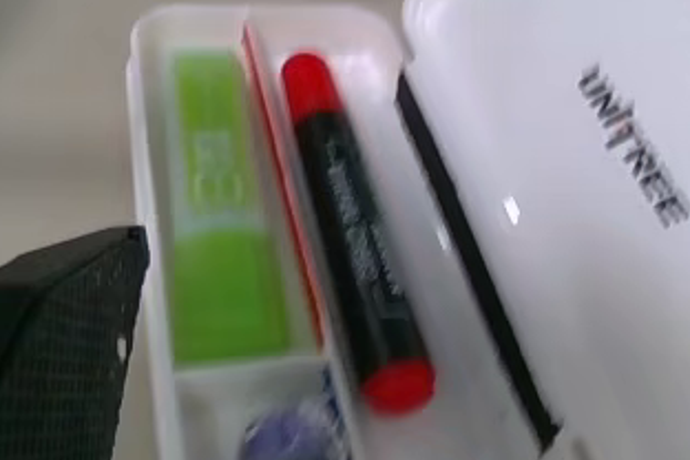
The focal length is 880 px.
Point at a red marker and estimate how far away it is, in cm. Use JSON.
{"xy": [390, 361], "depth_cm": 19.8}
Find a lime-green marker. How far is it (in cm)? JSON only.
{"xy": [226, 277], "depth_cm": 21.7}
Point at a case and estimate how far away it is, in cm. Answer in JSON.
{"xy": [591, 91], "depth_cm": 21.8}
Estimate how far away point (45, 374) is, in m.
0.072
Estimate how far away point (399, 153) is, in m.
0.267
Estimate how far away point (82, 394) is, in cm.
8.0
